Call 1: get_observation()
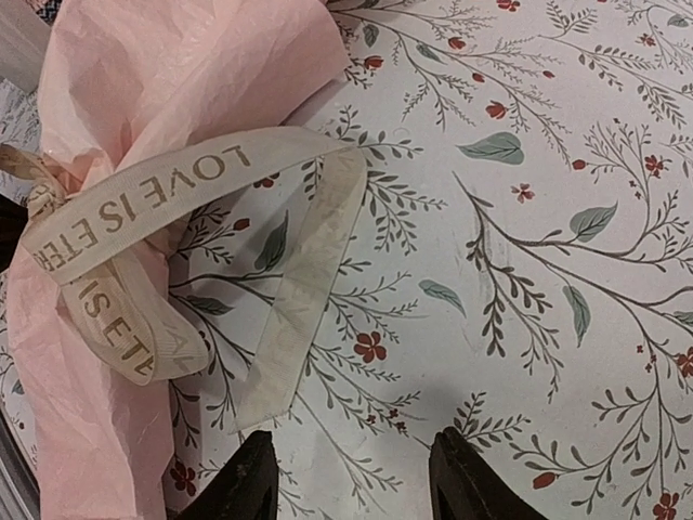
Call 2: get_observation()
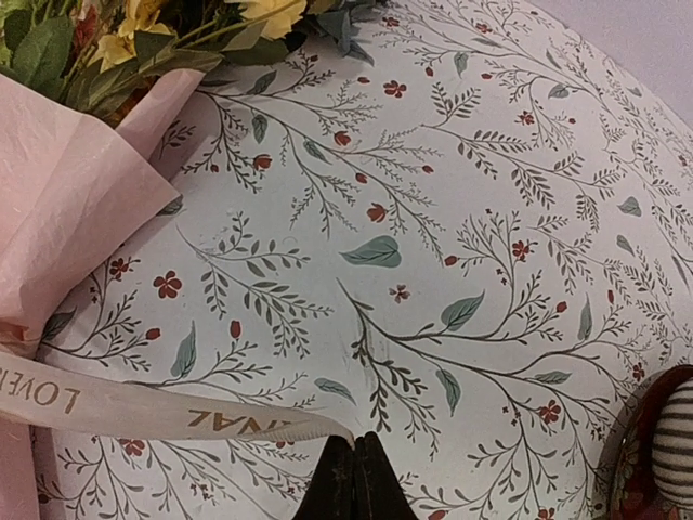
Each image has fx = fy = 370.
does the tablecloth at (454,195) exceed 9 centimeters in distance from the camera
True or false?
True.
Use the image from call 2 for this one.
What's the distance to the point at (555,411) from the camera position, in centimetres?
Approximately 19.4 centimeters.
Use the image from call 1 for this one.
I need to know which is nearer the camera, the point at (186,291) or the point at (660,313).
The point at (660,313) is closer to the camera.
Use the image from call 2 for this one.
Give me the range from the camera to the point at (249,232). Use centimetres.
Around 20.6 centimeters.
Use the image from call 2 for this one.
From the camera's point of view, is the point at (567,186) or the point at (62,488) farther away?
Farther: the point at (567,186)
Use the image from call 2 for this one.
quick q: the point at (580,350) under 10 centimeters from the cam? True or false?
False.
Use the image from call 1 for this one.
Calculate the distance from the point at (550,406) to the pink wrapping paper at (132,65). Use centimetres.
24.5 centimeters or so.
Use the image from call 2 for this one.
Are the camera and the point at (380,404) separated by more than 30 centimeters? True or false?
False.
